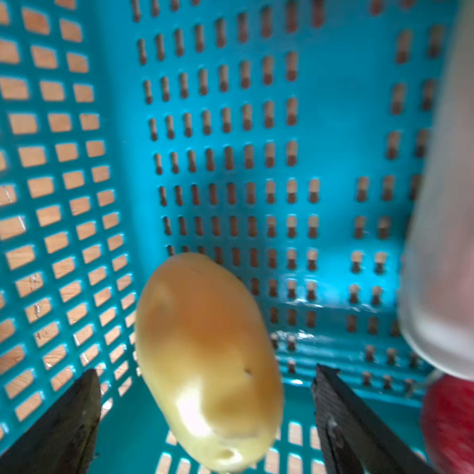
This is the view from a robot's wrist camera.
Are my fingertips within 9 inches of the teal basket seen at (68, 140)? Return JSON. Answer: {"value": true}
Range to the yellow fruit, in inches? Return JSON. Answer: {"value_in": 3.8}
